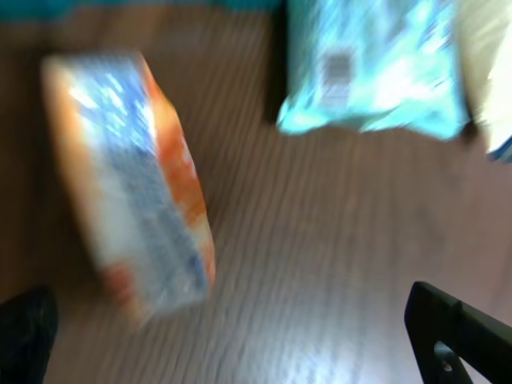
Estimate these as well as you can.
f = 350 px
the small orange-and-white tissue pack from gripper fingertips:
2.1in
